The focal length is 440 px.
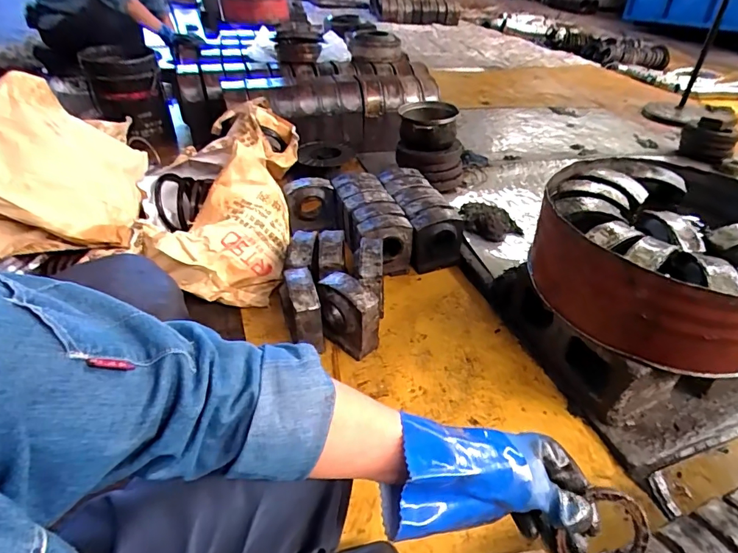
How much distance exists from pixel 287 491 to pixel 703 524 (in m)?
0.647

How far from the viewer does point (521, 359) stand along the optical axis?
1.076 m

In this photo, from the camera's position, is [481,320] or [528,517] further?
[481,320]

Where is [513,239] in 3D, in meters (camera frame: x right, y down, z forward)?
(0.519, -0.132, 1.517)

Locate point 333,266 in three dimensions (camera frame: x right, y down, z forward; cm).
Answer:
(-9.4, -2.8, 120.2)

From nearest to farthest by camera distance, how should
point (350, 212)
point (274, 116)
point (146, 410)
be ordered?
point (146, 410) < point (350, 212) < point (274, 116)

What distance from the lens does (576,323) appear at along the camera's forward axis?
883 millimetres

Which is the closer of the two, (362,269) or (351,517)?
(351,517)

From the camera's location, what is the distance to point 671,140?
2.126m

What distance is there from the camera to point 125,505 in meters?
0.398

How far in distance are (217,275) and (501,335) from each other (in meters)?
0.792

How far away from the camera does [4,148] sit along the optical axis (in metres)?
1.091

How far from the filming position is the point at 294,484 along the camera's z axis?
1.269 feet

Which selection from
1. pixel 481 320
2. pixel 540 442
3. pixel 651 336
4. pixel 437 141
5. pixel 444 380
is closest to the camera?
pixel 540 442

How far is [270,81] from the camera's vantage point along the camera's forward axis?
105.68 inches

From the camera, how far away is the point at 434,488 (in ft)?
1.155

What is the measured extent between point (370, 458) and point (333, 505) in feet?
0.251

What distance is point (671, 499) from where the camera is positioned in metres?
0.793

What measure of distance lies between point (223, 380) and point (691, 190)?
1153 millimetres

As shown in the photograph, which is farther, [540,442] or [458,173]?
[458,173]

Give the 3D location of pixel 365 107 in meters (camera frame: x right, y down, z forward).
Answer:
(-0.013, -0.959, 2.486)

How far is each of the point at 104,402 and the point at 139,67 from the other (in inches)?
104.12

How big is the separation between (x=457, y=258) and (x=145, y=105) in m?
1.986
